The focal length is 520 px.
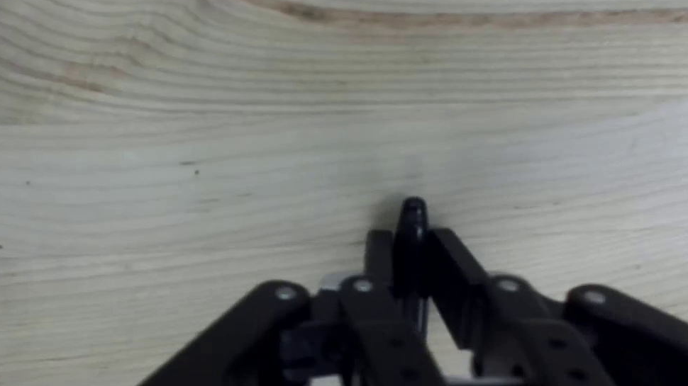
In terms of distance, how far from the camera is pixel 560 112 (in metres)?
0.17

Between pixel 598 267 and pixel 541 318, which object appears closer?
pixel 541 318

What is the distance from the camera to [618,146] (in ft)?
0.55

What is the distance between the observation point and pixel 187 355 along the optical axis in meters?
0.10

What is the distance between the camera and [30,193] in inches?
6.12

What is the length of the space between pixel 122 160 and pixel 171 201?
0.062 feet

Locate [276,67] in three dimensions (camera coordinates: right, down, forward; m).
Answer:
(-0.020, -0.037, 0.154)

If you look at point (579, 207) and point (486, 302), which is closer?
point (486, 302)

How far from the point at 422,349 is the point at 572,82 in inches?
4.20

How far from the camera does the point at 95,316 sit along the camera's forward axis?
0.545 feet

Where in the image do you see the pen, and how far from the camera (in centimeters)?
(413, 214), 16.1 centimeters

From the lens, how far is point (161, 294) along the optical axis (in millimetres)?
166

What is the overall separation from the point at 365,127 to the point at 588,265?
0.291 feet

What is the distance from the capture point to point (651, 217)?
17.5 centimetres

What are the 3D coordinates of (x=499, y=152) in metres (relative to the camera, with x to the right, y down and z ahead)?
(0.048, -0.012, 0.166)

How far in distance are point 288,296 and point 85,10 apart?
0.10 meters

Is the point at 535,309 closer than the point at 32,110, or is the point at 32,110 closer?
the point at 535,309

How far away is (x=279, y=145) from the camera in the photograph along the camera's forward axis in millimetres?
159
